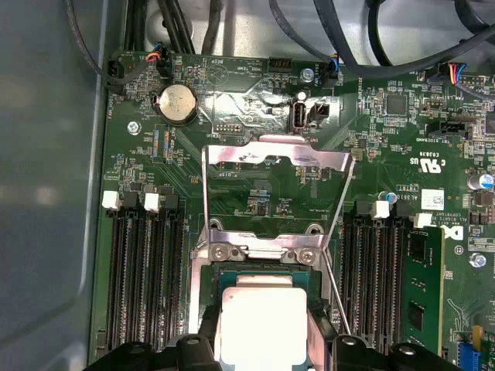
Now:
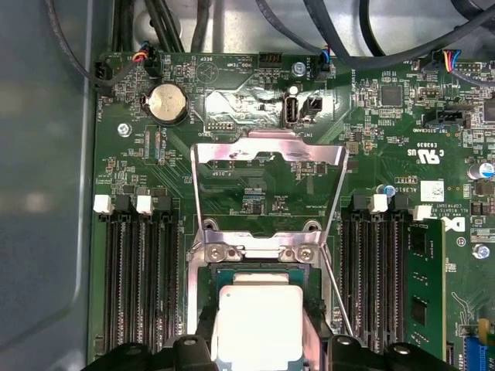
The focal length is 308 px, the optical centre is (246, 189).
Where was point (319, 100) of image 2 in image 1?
[326, 106]
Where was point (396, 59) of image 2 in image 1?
[402, 69]
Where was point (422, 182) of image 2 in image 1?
[423, 191]
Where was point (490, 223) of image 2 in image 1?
[487, 233]
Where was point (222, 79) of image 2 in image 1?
[231, 82]
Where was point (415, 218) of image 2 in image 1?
[416, 225]
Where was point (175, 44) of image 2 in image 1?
[186, 45]
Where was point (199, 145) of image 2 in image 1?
[210, 147]
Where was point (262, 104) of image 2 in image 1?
[270, 108]
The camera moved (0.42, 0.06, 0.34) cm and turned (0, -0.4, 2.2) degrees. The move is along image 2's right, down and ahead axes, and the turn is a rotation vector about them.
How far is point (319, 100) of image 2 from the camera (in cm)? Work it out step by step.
Same point in image 1: (326, 106)
Lens distortion: small
Without the rotation = (326, 106) rotated by (0, 0.4, -2.2) degrees = (325, 103)
Disparity in x = 325 - 319 = 6 px, too small to triangulate
Depth ≈ 16.1 cm
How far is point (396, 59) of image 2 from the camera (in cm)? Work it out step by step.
Same point in image 1: (402, 69)
Lens distortion: small
Without the rotation = (402, 69) rotated by (0, 0.4, -2.2) degrees = (400, 63)
Disparity in x = 400 - 396 = 4 px, too small to triangulate
Depth ≈ 16.3 cm
